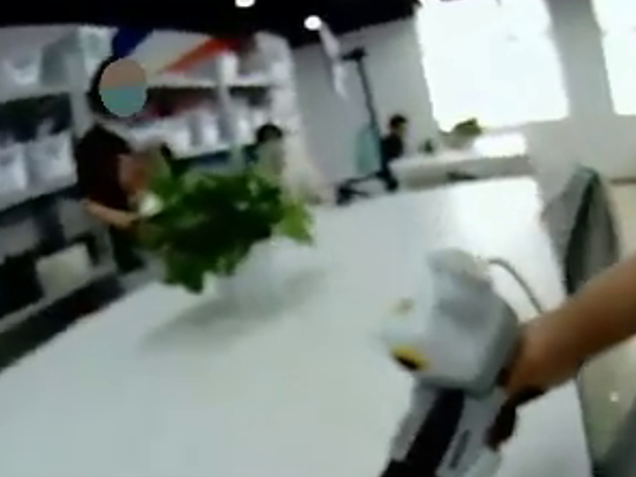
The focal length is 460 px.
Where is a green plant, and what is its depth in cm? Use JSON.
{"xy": [214, 216], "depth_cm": 81.2}
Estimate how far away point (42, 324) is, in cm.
229.3
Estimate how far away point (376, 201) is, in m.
1.778
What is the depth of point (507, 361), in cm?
27.0
